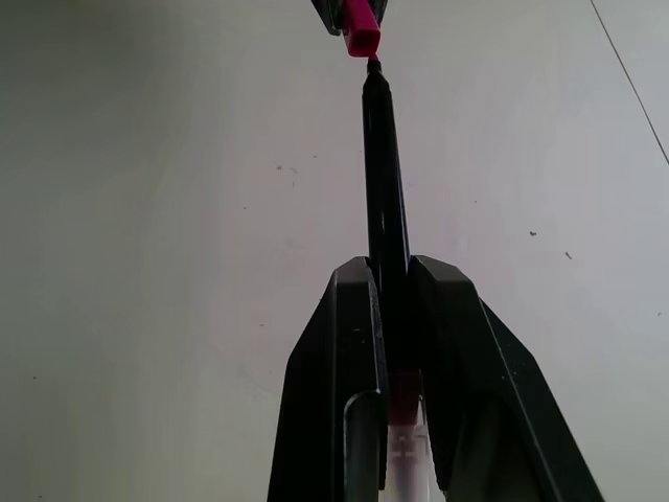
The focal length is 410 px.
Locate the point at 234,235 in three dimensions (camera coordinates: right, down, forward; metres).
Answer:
(-0.040, -0.006, 0.177)

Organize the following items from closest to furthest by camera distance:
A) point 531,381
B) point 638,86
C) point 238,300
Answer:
1. point 531,381
2. point 238,300
3. point 638,86

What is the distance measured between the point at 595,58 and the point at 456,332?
33.9cm

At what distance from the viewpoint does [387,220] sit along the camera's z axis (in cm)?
9.4

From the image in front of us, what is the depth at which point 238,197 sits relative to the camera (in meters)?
0.186

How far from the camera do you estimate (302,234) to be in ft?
0.604

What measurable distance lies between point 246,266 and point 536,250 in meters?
0.146

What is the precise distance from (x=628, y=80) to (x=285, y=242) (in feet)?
0.982

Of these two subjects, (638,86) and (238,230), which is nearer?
(238,230)

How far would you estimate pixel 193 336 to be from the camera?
0.511ft

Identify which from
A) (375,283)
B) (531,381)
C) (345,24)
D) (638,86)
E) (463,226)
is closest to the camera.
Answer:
(531,381)

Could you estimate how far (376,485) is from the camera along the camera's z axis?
62mm

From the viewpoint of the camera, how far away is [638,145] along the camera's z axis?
0.271 m

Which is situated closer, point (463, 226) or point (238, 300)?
point (238, 300)

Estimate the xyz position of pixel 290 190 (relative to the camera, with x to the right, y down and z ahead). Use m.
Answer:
(-0.018, -0.028, 0.192)

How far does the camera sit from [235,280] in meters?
0.169

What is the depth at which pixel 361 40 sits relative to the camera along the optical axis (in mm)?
108

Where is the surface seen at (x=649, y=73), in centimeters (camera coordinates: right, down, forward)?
(24.5, -13.5, 31.1)

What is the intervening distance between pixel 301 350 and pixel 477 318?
29 millimetres

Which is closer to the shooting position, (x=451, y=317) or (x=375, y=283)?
(x=451, y=317)

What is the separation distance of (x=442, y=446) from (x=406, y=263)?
37 millimetres

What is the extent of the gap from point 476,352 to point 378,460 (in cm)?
2.2

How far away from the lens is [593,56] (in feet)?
1.004
